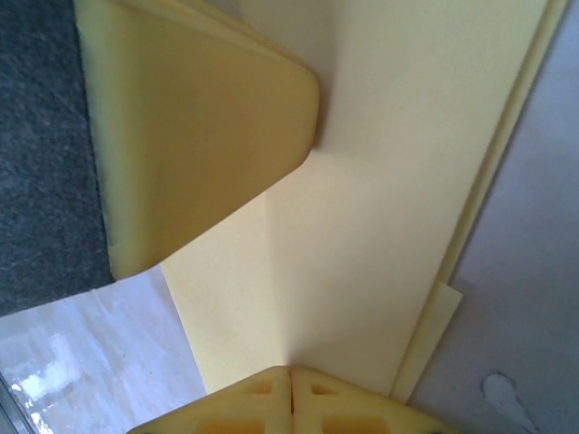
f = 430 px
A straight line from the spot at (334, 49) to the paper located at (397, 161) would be 0.8 inches long.
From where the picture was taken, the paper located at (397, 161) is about 2.7 inches away.
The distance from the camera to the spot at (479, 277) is 2.5 inches.
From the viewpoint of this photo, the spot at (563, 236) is 2.2 inches away.
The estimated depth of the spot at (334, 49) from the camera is 2.8 inches.
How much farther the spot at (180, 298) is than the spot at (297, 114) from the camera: 1.9 inches.
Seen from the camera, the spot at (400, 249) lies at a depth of 2.7 inches.
